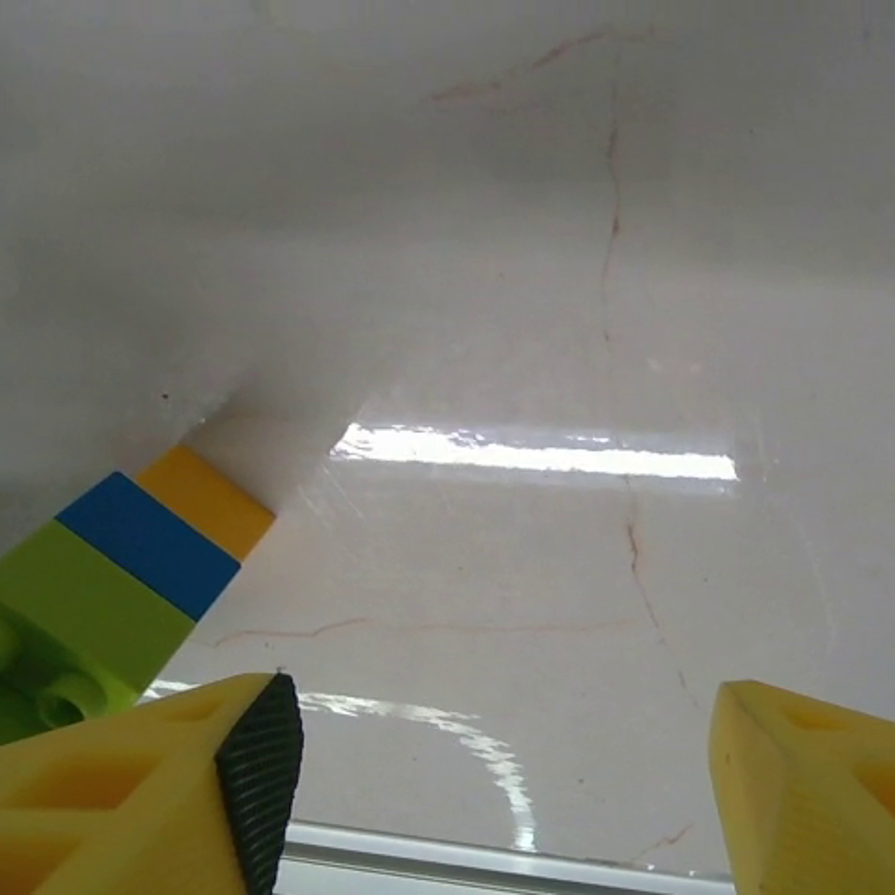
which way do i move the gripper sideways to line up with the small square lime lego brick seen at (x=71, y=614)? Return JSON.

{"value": "left"}

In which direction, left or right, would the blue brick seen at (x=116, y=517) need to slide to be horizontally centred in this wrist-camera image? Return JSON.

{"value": "right"}

